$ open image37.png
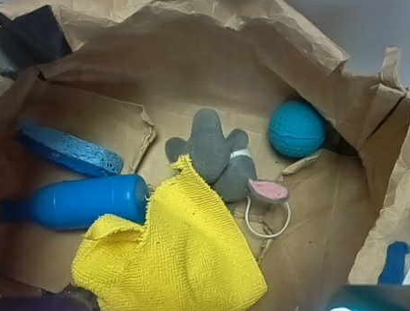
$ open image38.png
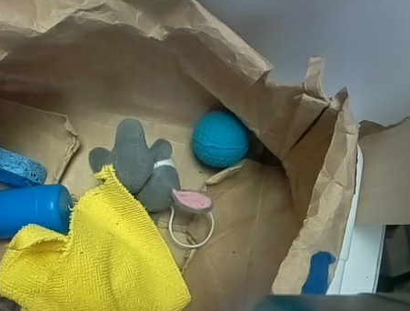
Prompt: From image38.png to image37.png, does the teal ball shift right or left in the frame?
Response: Right.

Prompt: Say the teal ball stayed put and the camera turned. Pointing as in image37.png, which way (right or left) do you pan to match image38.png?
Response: Right.

